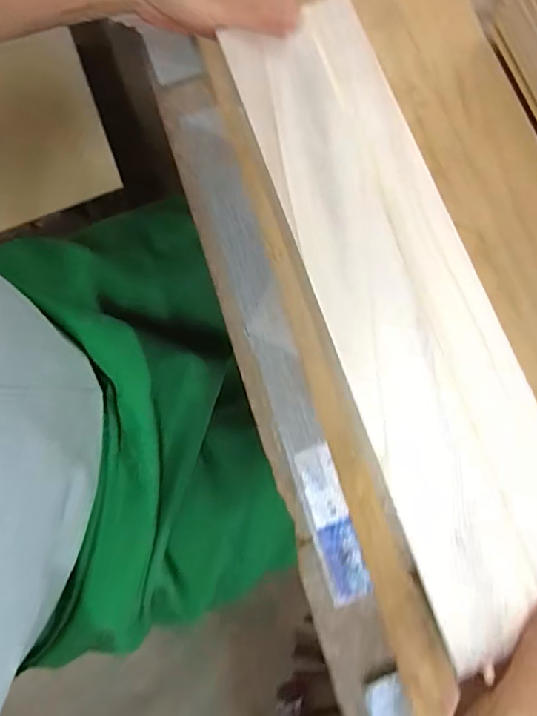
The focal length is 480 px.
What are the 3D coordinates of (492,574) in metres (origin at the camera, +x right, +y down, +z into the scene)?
(0.117, 0.103, 0.276)

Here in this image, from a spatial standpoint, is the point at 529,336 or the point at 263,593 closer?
the point at 529,336

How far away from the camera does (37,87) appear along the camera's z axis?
61.1cm

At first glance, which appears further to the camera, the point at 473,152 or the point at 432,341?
the point at 473,152

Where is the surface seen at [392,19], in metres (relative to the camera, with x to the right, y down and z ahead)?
(0.112, -0.305, 0.364)

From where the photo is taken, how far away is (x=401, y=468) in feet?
0.925

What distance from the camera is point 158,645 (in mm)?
1142

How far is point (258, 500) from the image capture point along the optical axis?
460 millimetres

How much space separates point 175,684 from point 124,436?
0.883 meters

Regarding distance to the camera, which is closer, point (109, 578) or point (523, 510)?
point (523, 510)

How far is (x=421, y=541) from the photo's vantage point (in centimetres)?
28.0

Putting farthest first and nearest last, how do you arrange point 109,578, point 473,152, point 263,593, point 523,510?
point 263,593 → point 109,578 → point 473,152 → point 523,510

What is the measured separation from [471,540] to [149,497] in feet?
0.820

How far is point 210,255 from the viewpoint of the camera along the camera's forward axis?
40.2 centimetres

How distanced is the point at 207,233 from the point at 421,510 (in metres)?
0.259

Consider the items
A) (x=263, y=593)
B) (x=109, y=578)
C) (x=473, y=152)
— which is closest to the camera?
(x=473, y=152)

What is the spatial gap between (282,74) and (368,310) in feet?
0.530

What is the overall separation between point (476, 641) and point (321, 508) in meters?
0.136

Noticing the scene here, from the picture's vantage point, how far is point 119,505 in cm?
43.0

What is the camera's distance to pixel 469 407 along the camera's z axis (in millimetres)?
279

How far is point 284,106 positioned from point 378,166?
0.073 meters

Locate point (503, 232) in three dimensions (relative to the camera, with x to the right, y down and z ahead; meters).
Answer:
(0.196, -0.106, 0.372)

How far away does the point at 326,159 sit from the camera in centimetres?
28.2
